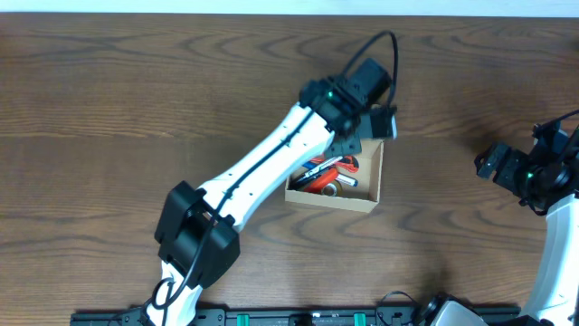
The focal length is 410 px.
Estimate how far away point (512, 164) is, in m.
0.68
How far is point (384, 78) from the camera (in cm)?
59.8
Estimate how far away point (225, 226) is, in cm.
44.5
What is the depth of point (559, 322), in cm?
41.0
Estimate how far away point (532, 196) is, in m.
0.64
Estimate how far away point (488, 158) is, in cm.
69.5
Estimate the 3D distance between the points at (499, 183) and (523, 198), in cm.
5.2
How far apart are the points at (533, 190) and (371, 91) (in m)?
0.29
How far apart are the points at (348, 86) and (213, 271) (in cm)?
31.1
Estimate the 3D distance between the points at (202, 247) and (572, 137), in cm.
53.9
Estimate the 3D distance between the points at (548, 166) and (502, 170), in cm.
6.6
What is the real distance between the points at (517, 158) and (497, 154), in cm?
3.1
